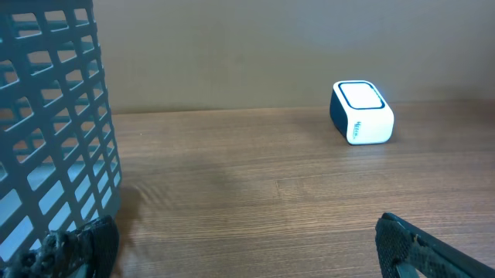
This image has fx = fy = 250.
### How wide do my fingers need to spread to hold the small white box located at (361, 114) (centimetres)?
~12.0cm

### So how far away from us is the small white box located at (361, 114) in this picture (centimetres)?
~45.0cm

